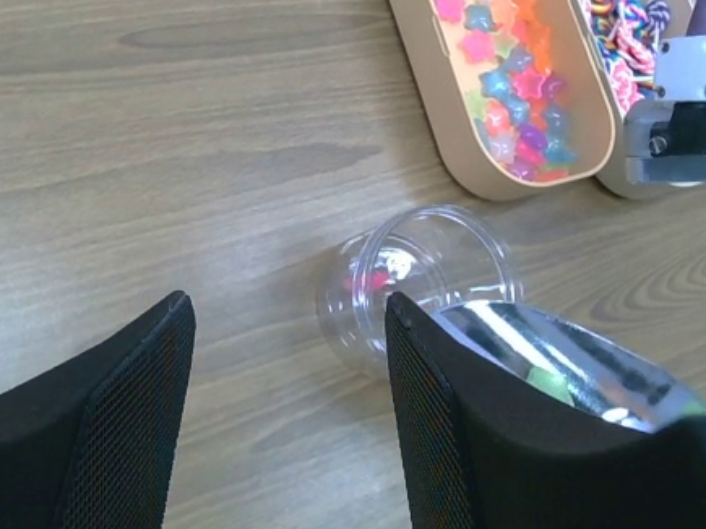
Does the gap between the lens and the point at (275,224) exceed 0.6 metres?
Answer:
no
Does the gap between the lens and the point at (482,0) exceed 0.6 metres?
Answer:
no
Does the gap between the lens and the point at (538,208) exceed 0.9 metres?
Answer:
no
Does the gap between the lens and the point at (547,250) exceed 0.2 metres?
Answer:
yes
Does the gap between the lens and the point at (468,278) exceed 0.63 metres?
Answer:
no
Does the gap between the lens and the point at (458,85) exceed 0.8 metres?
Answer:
no
